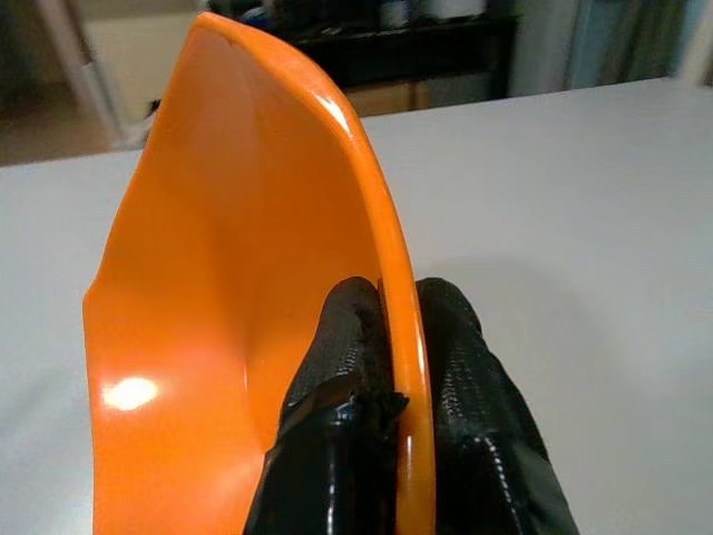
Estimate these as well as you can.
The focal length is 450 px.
Query: Give the depth of pixel (314, 356) relative to the camera. (in cm) Tell me briefly.
Result: 6.8 centimeters.
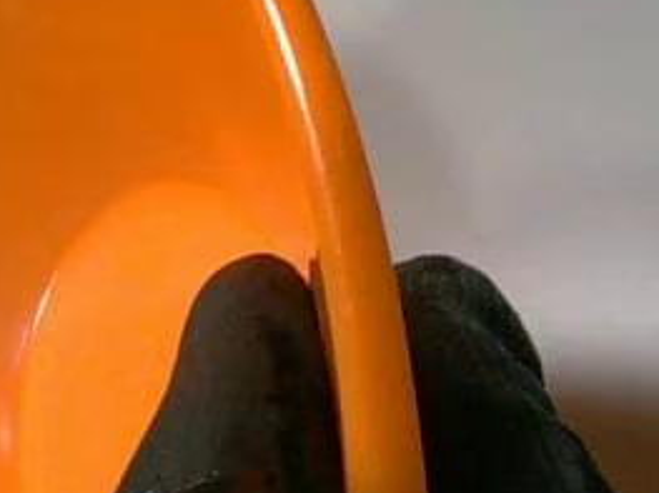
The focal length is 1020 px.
Query: Give the depth of pixel (462, 491) relative to the camera. (in cm) Tell me briefly.
Result: 6.4 centimeters.
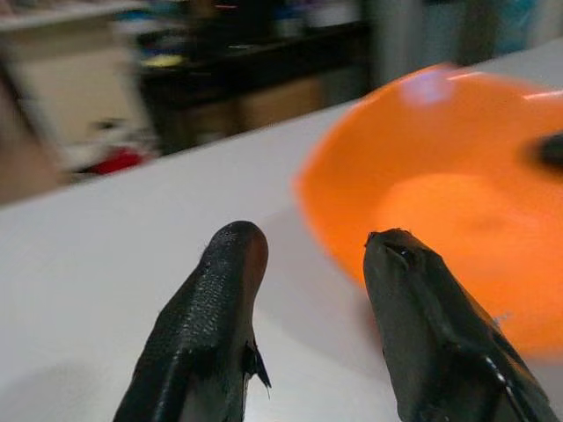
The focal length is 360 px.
Query: Give the depth of pixel (435, 191) relative to the camera. (in cm) Tell me briefly.
Result: 29.6 centimeters.
